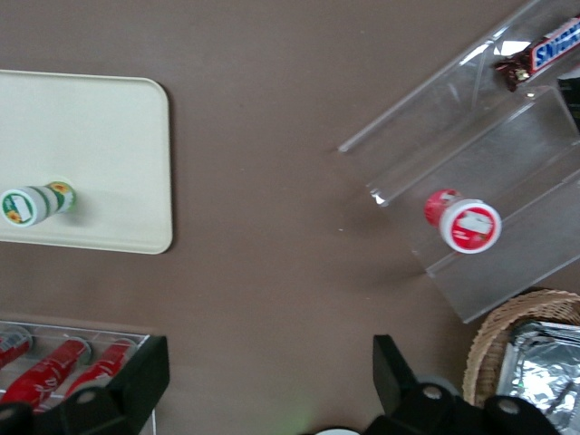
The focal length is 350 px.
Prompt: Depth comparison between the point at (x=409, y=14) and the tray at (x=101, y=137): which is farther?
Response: The tray at (x=101, y=137)

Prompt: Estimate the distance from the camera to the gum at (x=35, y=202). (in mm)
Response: 477 mm

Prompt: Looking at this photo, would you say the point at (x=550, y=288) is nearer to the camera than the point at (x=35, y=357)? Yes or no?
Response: Yes

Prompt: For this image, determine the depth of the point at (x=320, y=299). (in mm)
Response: 572 mm

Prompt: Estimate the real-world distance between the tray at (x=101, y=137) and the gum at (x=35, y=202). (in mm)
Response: 129 mm

